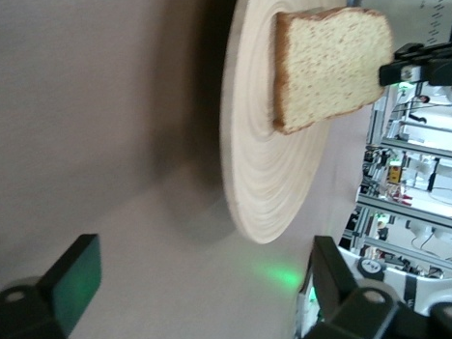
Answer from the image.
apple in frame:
No
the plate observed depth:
0.336 metres
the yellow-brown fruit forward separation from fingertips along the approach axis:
Not found
